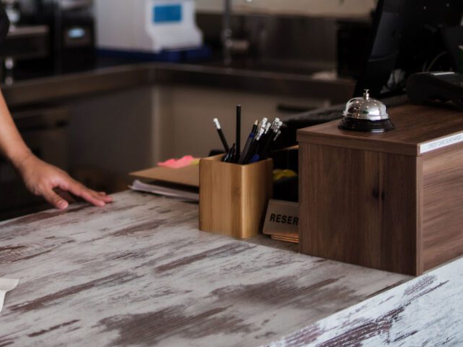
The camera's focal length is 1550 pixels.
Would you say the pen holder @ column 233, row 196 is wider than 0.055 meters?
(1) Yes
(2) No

(1) Yes

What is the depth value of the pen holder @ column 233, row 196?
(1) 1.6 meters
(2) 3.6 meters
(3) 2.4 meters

(3) 2.4 meters

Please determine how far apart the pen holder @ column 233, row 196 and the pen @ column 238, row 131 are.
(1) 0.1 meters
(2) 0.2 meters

(1) 0.1 meters

